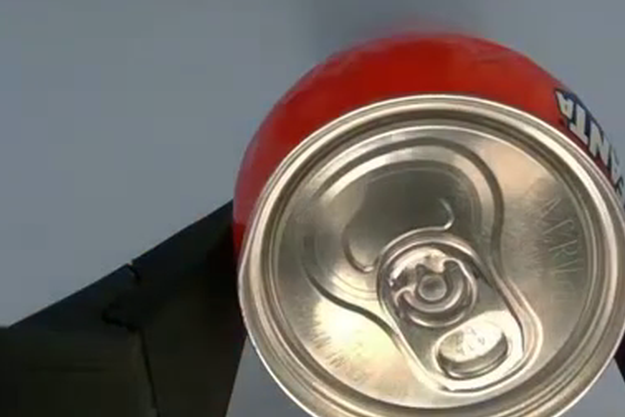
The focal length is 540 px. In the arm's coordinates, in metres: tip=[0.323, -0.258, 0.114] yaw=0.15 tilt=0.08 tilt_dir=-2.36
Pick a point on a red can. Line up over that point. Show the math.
Red can: at (434, 158)
Going straight down, the gripper lands at: (420, 223)
Offset right in the picture ≈ 0.001 m
Offset up in the picture ≈ 0.027 m
Picture right, in the arm's axes = (cos(yaw), sin(yaw)) = (cos(0.15), sin(0.15)) = (0.989, 0.149)
Picture up, in the arm's axes = (-sin(yaw), cos(yaw)) = (-0.149, 0.989)
Move = offset right × picture right + offset up × picture up = 0.001 × (0.989, 0.149) + 0.027 × (-0.149, 0.989) = (-0.003, 0.027) m
Target = tip + move = (0.323, -0.258) + (-0.003, 0.027) = (0.320, -0.231) m
Length of the move = √((-0.003)² + 0.027²) = 0.027 m
Lined up already (within 0.02 m)? 0.027 ≥ 0.02, so no
